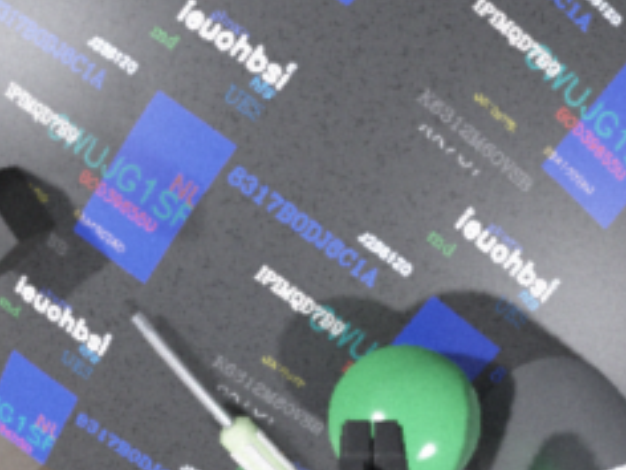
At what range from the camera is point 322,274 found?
0.850 ft

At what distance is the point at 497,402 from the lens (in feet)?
0.82

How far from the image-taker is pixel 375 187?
0.25 metres

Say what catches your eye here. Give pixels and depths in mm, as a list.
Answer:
- ball [417,404]: 205 mm
- screwdriver [240,431]: 258 mm
- mug [553,460]: 188 mm

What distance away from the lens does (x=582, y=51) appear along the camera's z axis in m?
0.23

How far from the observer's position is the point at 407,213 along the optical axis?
252 millimetres

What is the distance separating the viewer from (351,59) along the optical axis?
0.24 m

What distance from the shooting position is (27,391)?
28.0 centimetres

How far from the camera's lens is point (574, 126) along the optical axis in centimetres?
23.9
